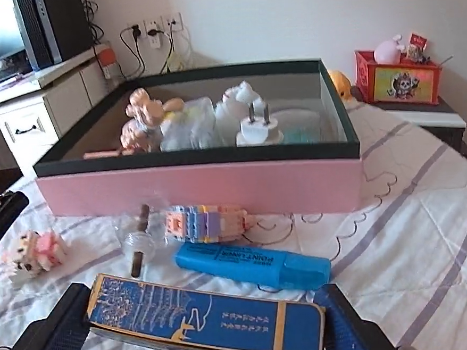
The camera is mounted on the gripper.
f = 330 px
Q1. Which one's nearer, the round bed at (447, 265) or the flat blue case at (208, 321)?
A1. The flat blue case is nearer.

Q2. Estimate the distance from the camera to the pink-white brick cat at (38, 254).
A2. Estimated at 236 mm.

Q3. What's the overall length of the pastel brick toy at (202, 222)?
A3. Looks like 56 mm.

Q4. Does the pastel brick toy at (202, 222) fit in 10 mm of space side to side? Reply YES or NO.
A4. NO.

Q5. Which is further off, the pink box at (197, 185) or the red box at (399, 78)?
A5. The red box is the more distant one.

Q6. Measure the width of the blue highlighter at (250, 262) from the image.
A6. Roughly 23 mm.

